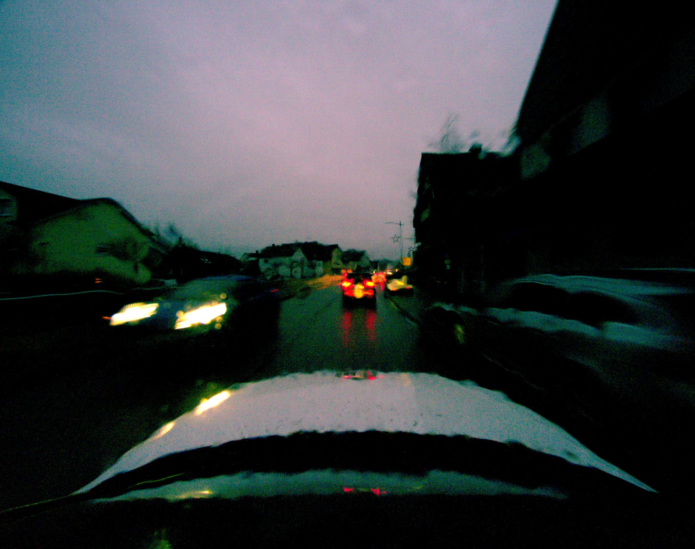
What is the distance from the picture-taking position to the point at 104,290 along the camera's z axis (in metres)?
6.79

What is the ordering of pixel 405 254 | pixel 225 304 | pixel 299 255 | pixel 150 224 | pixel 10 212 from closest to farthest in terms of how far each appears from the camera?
pixel 225 304, pixel 10 212, pixel 150 224, pixel 405 254, pixel 299 255

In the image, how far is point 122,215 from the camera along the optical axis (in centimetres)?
2615

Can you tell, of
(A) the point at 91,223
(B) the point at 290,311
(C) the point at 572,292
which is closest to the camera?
(C) the point at 572,292

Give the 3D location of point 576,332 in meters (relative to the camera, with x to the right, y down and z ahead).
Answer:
(1.97, 0.52, 2.29)

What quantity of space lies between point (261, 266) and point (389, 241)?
38.5 meters

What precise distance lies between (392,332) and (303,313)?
446 cm

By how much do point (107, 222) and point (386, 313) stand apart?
2933 cm

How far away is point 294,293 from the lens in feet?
63.0

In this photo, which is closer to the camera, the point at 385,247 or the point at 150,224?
the point at 150,224

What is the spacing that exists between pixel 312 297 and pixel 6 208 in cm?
2490

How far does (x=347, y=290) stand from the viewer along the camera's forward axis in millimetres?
13086

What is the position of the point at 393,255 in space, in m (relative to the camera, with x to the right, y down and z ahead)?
(7.81, -3.22, 49.78)

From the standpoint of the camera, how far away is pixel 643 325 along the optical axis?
1.88 m

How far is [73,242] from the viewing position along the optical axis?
21.9 meters

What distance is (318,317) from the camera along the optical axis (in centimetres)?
924

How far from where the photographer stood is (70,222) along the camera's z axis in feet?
71.0

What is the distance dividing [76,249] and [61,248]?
109cm

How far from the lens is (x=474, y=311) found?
439 centimetres

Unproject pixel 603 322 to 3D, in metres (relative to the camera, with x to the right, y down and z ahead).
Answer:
(2.05, 0.40, 2.13)

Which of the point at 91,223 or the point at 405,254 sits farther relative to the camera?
the point at 405,254

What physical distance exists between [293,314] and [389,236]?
4175cm

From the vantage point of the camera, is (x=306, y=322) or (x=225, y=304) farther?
(x=306, y=322)
